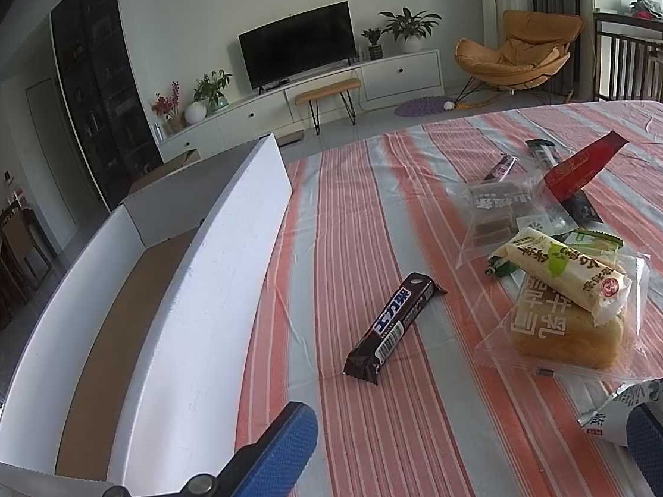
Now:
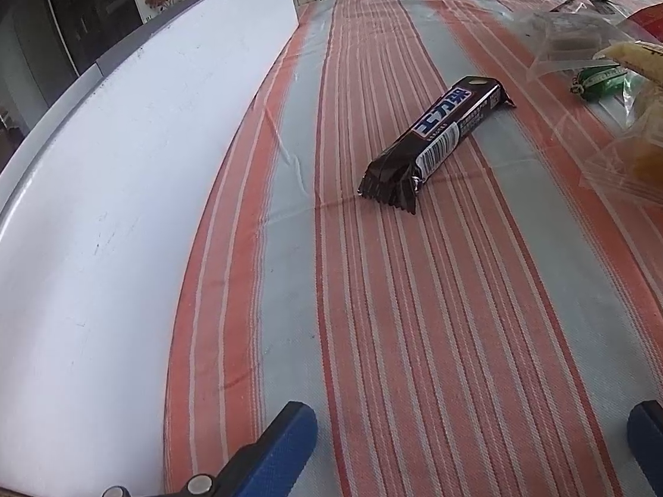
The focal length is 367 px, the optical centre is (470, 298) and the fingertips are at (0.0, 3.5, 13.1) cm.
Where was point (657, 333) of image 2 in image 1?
[520, 451]
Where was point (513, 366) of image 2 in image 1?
[431, 474]
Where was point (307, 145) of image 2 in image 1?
[310, 330]
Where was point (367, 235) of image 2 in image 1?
[351, 400]
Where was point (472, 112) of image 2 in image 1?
[411, 309]
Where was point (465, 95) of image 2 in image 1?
[407, 295]
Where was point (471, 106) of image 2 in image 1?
[410, 305]
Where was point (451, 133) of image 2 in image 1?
[397, 329]
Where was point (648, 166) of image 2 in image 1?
[517, 343]
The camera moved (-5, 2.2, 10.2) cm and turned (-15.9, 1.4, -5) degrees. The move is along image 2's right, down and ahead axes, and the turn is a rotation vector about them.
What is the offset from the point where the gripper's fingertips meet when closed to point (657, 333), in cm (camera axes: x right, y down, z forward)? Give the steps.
Match in image 1: (520, 451)
Lens distortion: too large to triangulate
Estimated depth ≈ 12.4 cm
Right of the camera ≈ 7.0 cm
Down from the camera ≈ 1.3 cm
From the fingertips = (right, down, depth) - fingertips = (7.0, 1.3, 12.4) - (0.0, 3.5, 13.1) = (7.0, -2.2, -0.7) cm
Between the fingers? no
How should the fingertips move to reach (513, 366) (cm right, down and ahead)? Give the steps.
Match in image 1: (431, 474)
Lens distortion: too large to triangulate
Estimated depth ≈ 12.0 cm
Right of the camera = (x - centre x) * depth / focal length = (513 - 470) * 12.0 / 367 = 1.4 cm
Down from the camera = (y - centre y) * depth / focal length = (366 - 298) * 12.0 / 367 = 2.2 cm
From the fingertips = (right, down, depth) - fingertips = (1.4, 2.2, 12.0) - (0.0, 3.5, 13.1) = (1.4, -1.3, -1.1) cm
Between the fingers? maybe
